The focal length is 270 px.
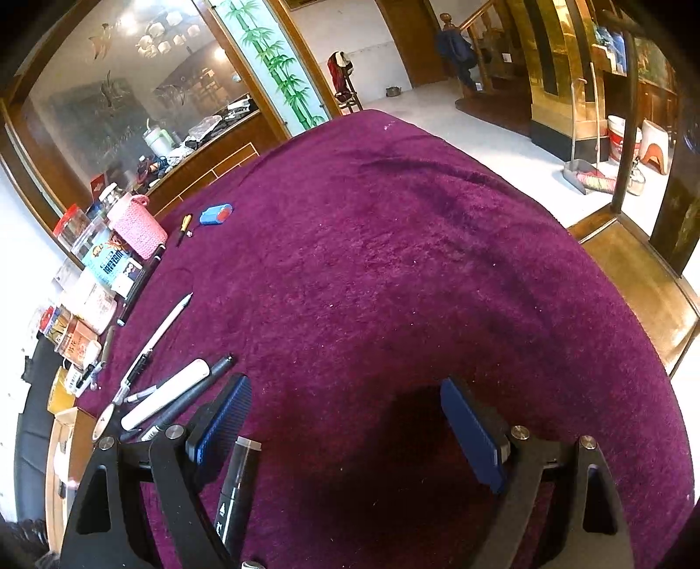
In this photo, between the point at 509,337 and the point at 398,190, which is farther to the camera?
the point at 398,190

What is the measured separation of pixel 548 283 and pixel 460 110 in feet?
10.01

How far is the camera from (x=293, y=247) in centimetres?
24.0

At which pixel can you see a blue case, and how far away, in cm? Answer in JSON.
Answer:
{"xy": [215, 215], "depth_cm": 36.4}

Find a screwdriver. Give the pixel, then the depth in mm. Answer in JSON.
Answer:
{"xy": [184, 226], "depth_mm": 445}

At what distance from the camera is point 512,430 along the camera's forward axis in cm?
6.6

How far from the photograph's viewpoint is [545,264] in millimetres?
120

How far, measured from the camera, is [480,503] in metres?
0.08

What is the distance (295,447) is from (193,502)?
9.2 cm

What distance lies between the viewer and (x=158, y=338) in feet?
0.81

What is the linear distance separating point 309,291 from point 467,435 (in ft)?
0.48

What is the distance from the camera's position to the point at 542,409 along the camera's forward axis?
88 mm

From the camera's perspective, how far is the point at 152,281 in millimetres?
370

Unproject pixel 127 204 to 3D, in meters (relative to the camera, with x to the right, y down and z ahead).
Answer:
(-0.424, -0.189, 0.367)

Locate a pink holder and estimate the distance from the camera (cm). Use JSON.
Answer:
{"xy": [138, 223], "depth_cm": 39.9}

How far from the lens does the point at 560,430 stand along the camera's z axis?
78 millimetres

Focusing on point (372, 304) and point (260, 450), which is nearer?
point (260, 450)

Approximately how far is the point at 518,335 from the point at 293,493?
138 millimetres

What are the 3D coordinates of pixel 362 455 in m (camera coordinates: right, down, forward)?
(0.008, 0.073, 0.113)
